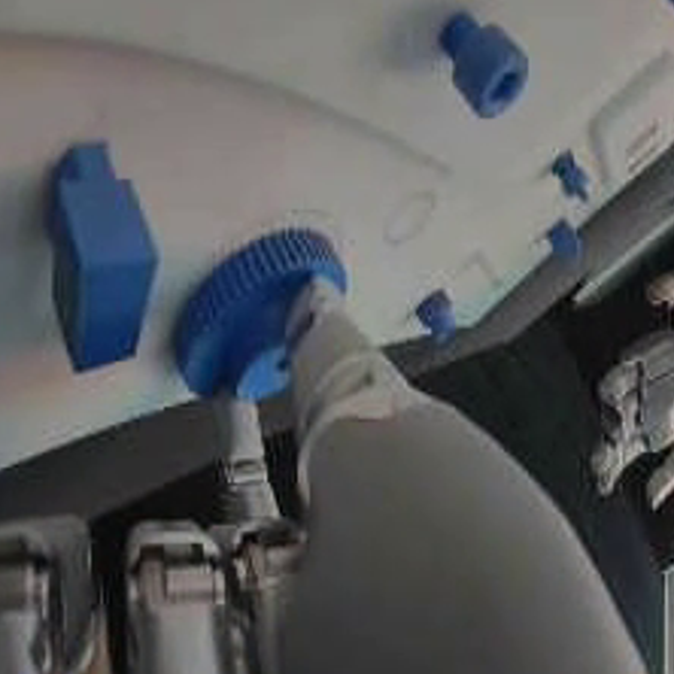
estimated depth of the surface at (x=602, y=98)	16.1 centimeters
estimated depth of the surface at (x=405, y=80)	8.6 centimeters
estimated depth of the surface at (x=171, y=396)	15.6 centimeters
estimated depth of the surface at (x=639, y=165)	24.2 centimeters
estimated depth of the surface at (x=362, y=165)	12.0 centimeters
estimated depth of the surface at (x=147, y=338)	11.8 centimeters
